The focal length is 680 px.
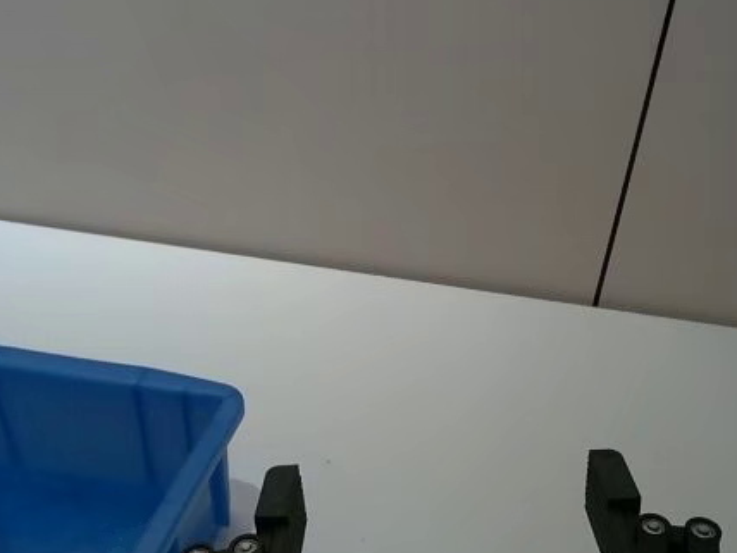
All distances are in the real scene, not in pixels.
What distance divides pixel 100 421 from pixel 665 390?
0.353 meters

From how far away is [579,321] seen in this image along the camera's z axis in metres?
0.518

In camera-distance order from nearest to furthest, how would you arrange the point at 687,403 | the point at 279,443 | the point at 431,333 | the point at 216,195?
the point at 279,443 → the point at 687,403 → the point at 431,333 → the point at 216,195

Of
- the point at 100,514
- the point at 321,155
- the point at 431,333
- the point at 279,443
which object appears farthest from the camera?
the point at 321,155

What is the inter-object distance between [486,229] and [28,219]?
0.395 m

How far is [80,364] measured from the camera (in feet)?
1.092

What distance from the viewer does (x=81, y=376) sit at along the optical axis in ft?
1.075

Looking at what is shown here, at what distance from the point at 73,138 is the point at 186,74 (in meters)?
0.118

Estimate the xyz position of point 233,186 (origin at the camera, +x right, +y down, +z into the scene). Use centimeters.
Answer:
(-10.8, -7.2, 56.1)

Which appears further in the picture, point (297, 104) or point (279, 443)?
point (297, 104)

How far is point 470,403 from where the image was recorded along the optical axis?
1.419 ft

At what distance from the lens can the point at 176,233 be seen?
1.939ft

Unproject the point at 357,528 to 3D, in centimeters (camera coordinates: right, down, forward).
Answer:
(-0.6, 13.0, 34.6)

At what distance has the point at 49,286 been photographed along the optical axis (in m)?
0.524

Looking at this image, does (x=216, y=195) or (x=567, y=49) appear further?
(x=216, y=195)

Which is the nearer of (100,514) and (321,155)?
(100,514)

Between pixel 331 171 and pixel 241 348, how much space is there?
158 millimetres

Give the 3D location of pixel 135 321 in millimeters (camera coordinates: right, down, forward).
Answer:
(-164, 32, 493)

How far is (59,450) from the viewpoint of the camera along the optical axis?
1.159 ft

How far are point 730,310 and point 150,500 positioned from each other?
44.8cm

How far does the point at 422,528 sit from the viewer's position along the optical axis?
13.64 inches

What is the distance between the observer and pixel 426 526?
1.141ft

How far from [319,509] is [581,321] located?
0.266 m
